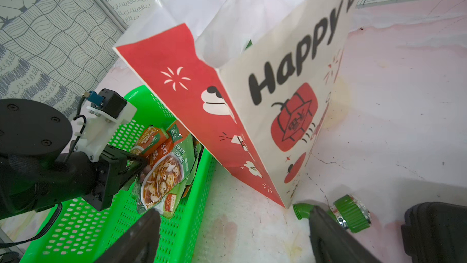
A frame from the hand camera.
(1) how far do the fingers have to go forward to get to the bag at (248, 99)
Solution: around 0.014 metres
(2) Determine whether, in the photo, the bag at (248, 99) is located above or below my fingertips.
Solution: above
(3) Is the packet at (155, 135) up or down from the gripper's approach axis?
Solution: down
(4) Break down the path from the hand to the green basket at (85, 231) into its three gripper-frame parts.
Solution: left 0.270 metres, down 0.226 metres, forward 0.129 metres
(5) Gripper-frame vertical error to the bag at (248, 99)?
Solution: up 0.059 metres
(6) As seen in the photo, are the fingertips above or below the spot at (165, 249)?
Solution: above
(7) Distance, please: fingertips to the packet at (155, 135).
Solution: around 0.296 metres
